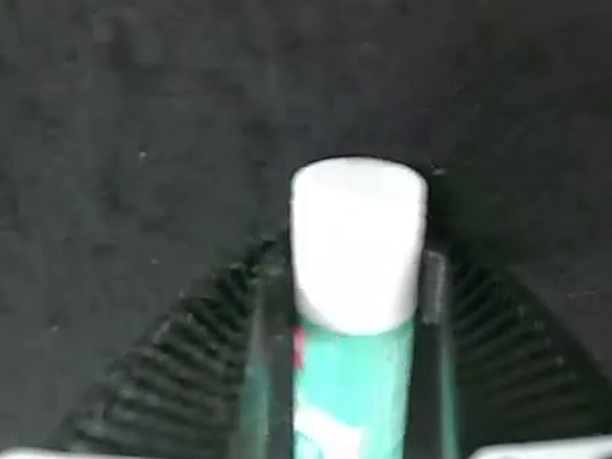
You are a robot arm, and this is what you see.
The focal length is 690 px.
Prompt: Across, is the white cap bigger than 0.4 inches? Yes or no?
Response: yes

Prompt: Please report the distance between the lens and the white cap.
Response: 4 inches

